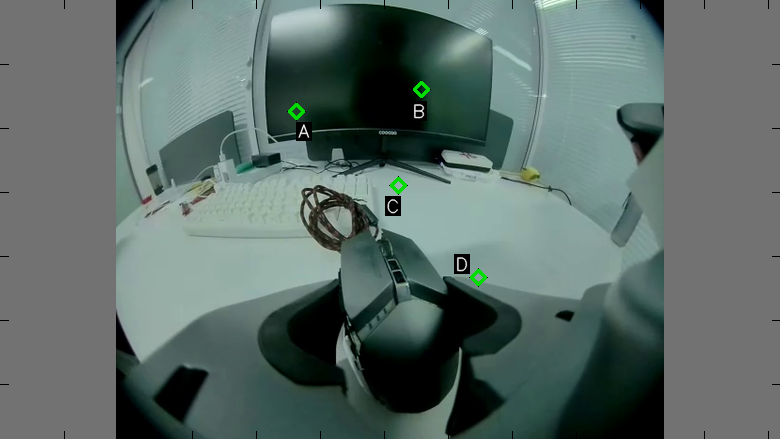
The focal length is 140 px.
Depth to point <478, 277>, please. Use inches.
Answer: 5.2 in.
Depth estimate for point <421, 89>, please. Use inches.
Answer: 10.3 in.
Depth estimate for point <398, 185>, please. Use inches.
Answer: 12.4 in.
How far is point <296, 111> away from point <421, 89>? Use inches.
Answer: 11.8 in.
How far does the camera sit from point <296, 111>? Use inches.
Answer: 9.6 in.
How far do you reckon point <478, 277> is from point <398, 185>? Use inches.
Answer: 9.5 in.
